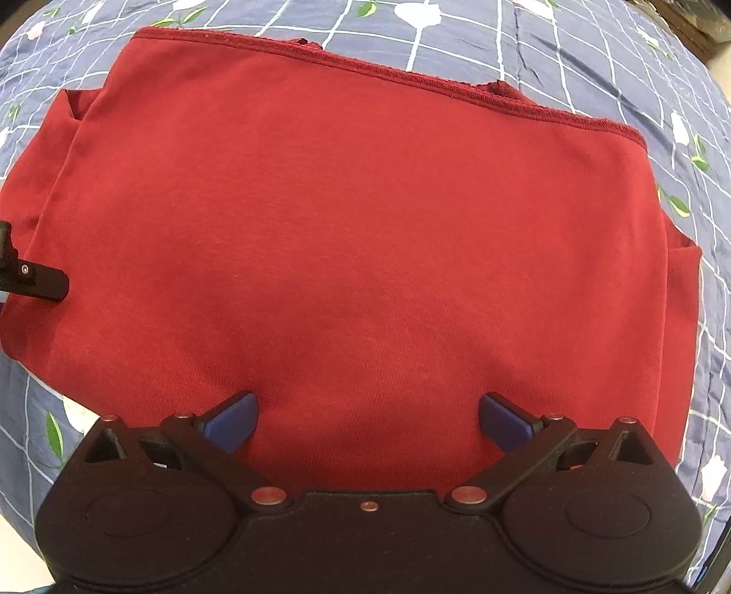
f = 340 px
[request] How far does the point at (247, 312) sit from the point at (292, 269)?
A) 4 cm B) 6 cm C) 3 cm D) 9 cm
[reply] C
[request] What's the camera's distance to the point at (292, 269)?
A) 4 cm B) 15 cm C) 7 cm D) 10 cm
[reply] B
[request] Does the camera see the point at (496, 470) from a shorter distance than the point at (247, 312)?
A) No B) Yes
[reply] B
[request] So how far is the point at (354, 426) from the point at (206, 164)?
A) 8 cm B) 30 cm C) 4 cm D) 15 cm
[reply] D
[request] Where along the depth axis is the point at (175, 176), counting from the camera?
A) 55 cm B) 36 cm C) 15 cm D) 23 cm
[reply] C
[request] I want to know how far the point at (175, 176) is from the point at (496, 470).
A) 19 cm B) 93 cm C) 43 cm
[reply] A
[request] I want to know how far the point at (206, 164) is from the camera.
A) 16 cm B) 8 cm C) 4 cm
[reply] A
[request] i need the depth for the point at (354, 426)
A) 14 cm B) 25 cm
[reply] A
